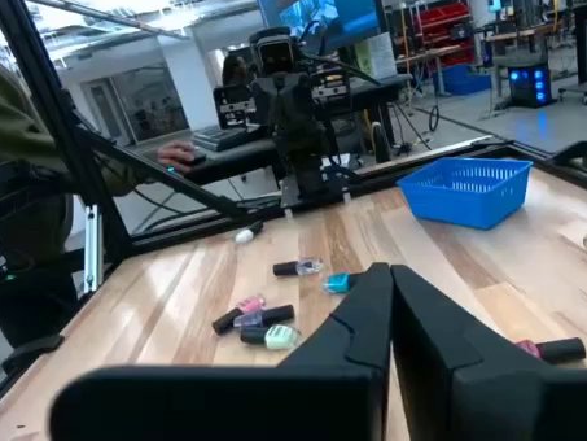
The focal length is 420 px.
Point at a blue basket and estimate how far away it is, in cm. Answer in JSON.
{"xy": [467, 192], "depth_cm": 50.2}
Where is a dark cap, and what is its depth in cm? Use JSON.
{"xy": [253, 335], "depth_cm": 41.2}
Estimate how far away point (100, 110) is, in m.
4.42
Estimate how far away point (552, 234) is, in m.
0.48
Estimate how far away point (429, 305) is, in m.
0.08
